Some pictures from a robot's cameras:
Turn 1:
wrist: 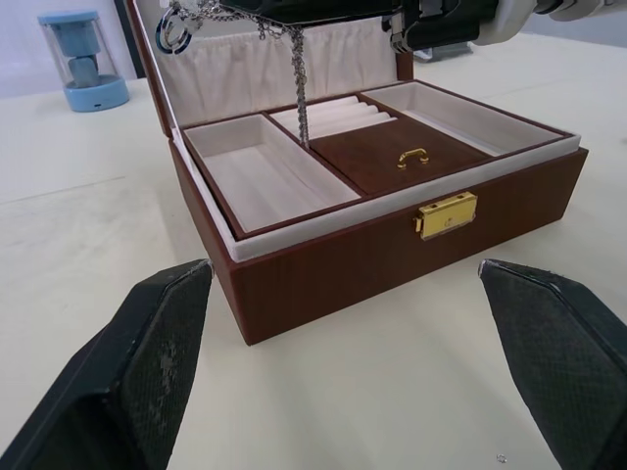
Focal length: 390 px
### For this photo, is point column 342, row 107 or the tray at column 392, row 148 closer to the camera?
tray at column 392, row 148

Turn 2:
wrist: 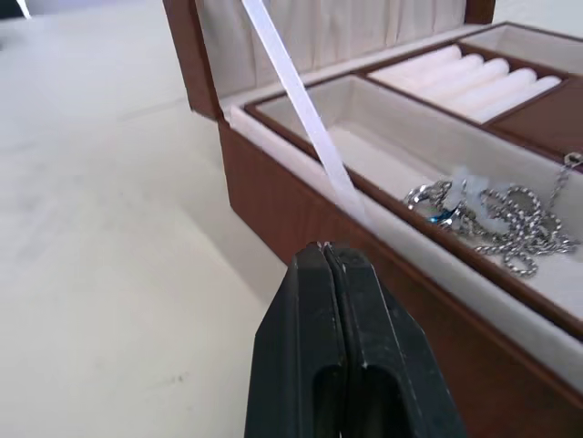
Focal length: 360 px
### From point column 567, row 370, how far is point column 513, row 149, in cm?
8.6

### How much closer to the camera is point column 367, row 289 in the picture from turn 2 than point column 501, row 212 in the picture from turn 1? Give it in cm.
15.4

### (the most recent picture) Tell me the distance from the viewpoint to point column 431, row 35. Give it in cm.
25.2

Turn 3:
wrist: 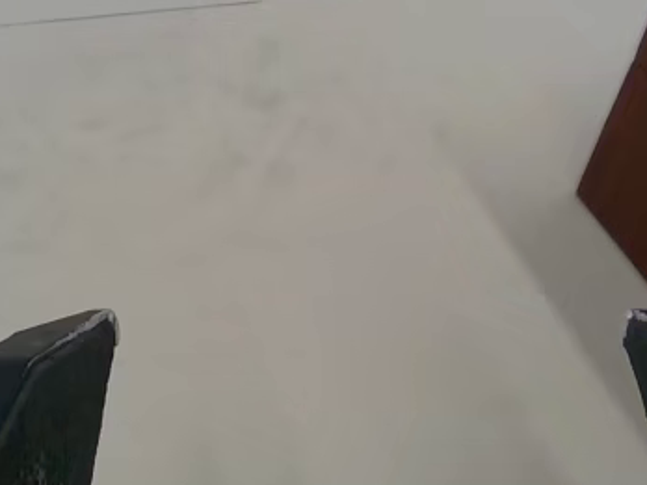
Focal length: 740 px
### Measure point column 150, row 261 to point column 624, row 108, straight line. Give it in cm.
14.8

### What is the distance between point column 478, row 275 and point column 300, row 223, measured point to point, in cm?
5.7

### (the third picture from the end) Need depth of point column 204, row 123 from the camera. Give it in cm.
28.7

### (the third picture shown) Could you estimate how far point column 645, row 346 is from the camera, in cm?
9.4

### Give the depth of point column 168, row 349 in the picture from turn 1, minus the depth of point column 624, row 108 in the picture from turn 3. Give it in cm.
-15.3

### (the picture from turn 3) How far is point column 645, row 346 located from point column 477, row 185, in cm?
16.1

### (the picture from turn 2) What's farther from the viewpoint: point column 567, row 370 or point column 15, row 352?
point column 15, row 352

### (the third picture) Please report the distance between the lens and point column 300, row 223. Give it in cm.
23.0

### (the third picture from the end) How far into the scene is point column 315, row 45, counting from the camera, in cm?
32.8

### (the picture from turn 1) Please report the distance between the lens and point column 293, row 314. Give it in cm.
19.0

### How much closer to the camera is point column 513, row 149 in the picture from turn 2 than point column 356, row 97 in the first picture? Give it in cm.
18.6

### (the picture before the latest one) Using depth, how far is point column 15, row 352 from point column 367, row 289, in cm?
13.8

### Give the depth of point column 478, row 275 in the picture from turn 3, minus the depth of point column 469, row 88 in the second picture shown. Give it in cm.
4.7

